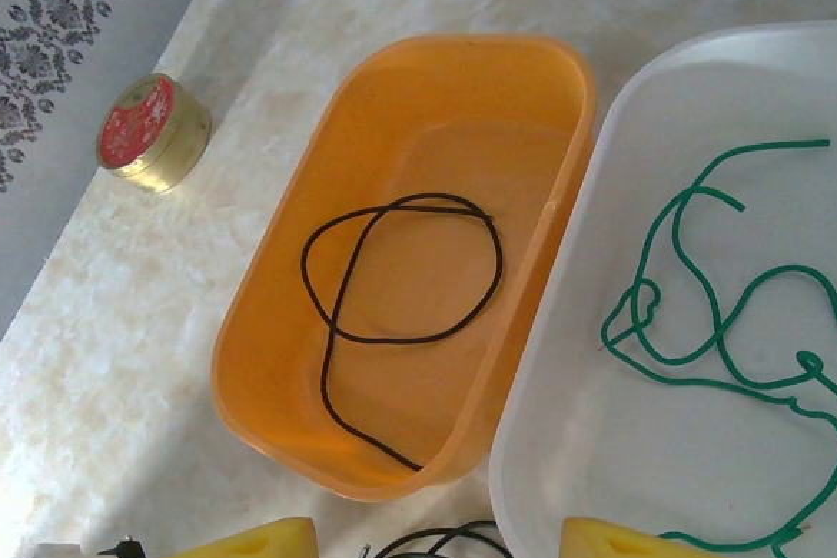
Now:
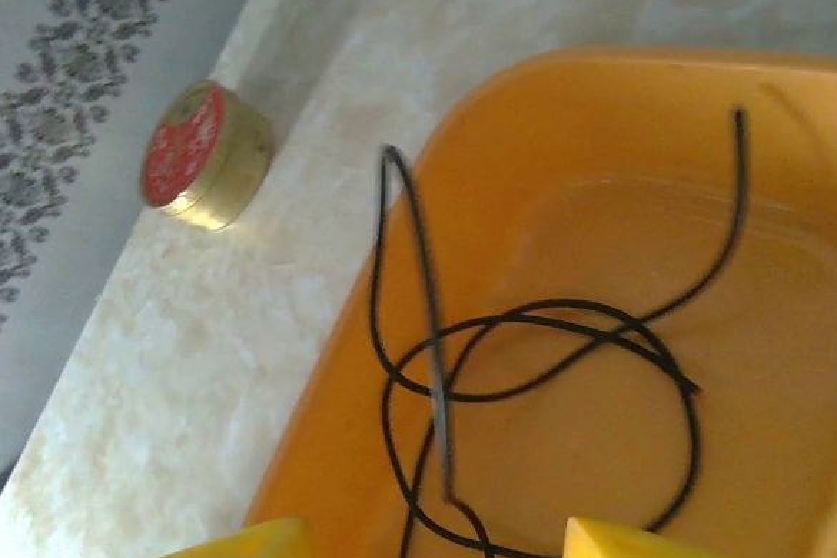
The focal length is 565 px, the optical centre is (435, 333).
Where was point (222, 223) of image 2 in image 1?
[168, 185]
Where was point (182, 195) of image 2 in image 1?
[139, 157]
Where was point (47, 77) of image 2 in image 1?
[2, 71]
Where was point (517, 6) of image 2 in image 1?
[392, 25]
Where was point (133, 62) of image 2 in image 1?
[78, 64]
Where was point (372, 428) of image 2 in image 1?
[304, 279]
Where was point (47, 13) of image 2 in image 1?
[6, 18]
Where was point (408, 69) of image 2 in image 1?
[318, 67]
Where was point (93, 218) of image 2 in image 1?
[37, 195]
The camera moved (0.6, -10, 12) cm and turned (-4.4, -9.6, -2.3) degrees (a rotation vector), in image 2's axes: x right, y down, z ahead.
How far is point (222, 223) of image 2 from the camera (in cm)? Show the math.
Match in image 1: (168, 185)
Lens distortion: small
Corrected for the turn = (168, 185) rotated by (4.4, 9.6, 2.3) degrees = (278, 140)
Parallax in y = 140 − 223 = -83 px
Pixels from centre = 140 − 333 = -193 px
Depth = (focal length × move down − pixels from centre × move ahead) / parallax = (565 × (-10) − (-193) × 12) / (-83) = (-5650 − (-2316)) / (-83) = -3334 / (-83) = 40.2 cm
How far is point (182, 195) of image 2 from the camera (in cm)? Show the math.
Match in image 1: (139, 157)
Lens distortion: small
Corrected for the turn = (139, 157) rotated by (4.4, 9.6, 2.3) degrees = (252, 113)
Parallax in y = 113 − 195 = -82 px
Pixels from centre = 113 − 333 = -220 px
Depth = (focal length × move down − pixels from centre × move ahead) / parallax = (565 × (-10) − (-220) × 12) / (-82) = (-5650 − (-2640)) / (-82) = -3010 / (-82) = 36.7 cm
